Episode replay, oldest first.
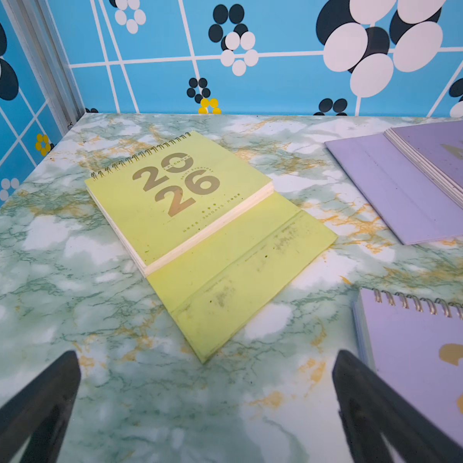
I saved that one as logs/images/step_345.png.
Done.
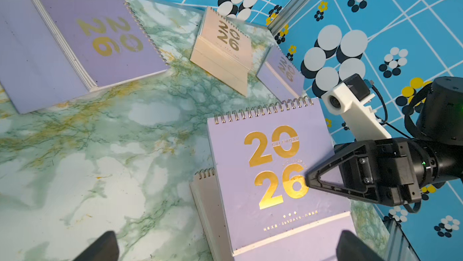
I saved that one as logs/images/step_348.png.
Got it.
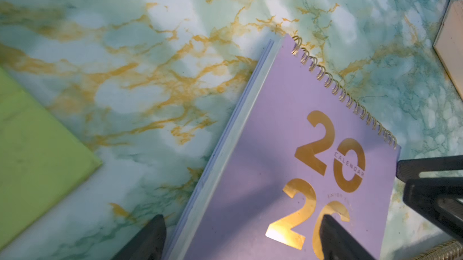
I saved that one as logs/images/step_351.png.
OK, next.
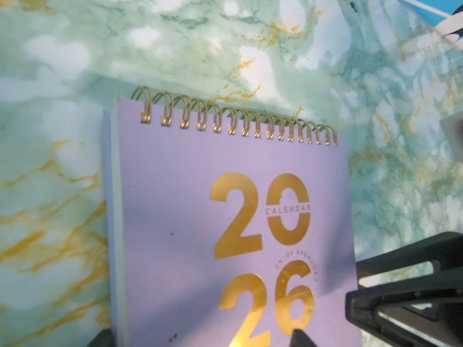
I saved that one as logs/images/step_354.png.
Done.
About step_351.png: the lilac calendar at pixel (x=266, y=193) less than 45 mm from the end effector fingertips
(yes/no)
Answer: Yes.
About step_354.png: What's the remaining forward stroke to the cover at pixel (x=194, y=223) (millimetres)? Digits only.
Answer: 31
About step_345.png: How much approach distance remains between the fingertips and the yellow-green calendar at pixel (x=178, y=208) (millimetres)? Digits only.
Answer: 170
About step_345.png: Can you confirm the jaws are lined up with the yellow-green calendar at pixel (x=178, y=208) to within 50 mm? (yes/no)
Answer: Yes.
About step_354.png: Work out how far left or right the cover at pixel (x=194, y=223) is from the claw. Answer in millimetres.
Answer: 1 to the left
